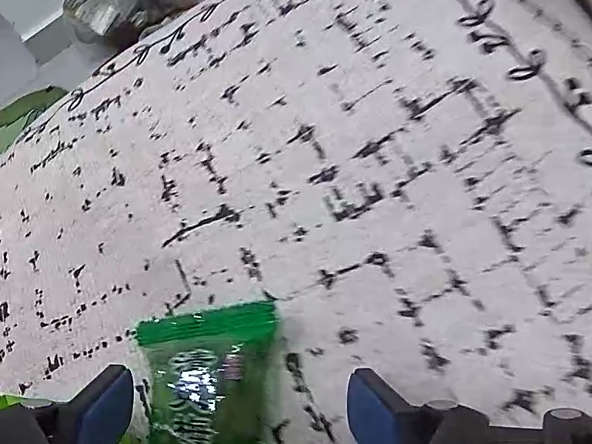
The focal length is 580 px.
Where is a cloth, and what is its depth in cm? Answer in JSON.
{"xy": [391, 136], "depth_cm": 20.7}
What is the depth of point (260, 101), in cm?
24.1
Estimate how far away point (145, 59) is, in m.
0.289
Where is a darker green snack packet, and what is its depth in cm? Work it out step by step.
Position in the image: (207, 358)
Edge pixels: (151, 401), (266, 390)
Apparent size = sqrt((266 - 151)**2 + (401 - 390)**2) = 116 px
Physical size ~ 3.5 cm
Depth = focal length * physical size / apparent size = 580 * 3.5 / 116 = 17.5 cm
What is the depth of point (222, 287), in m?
0.206
